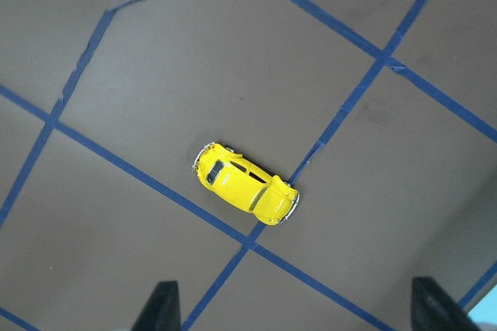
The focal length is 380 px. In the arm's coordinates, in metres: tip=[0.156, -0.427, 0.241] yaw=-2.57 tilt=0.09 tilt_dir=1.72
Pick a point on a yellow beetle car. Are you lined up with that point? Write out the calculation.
Yellow beetle car: pixel (260, 194)
Going straight down, the gripper lands at: (285, 163)
Error right in the picture ≈ -0.025 m
Error up in the picture ≈ -0.023 m
Picture right, in the arm's axes = (cos(yaw), sin(yaw)) = (cos(-2.57), sin(-2.57)) = (-0.841, -0.541)
Picture up, in the arm's axes = (-sin(yaw), cos(yaw)) = (0.541, -0.841)
Move = error right × picture right + error up × picture up = -0.025 × (-0.841, -0.541) + (-0.023) × (0.541, -0.841) = (0.009, 0.033) m
Target = tip + move = (0.156, -0.427) + (0.009, 0.033) = (0.165, -0.394) m
Length of the move = √(0.009² + 0.033²) = 0.034 m
Lined up (within 0.02 m)? 0.034 ≥ 0.02, so no
